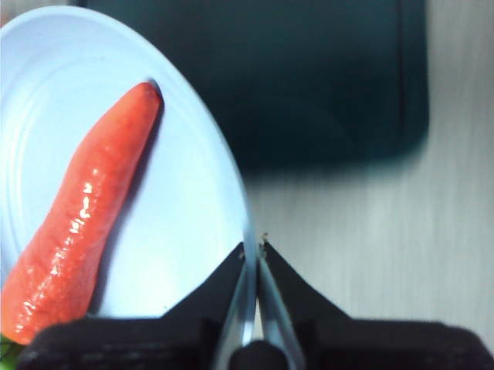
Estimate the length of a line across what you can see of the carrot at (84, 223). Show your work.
Actual size ≈ 14.4 cm
Edge pixels: (20, 343), (156, 91)
Size in the image = √((156 - 20)² + (343 - 91)²) = 286 px
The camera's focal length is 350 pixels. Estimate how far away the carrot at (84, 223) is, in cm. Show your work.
Distance = focal length · actual size / size in the image = 350 · 14.4 / 286 = 17.6 cm
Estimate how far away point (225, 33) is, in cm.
23.2
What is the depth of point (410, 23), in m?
0.19
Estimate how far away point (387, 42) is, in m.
0.19
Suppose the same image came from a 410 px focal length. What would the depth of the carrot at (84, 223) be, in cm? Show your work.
Distance = focal length · actual size / size in the image = 410 · 14.4 / 286 = 20.6 cm
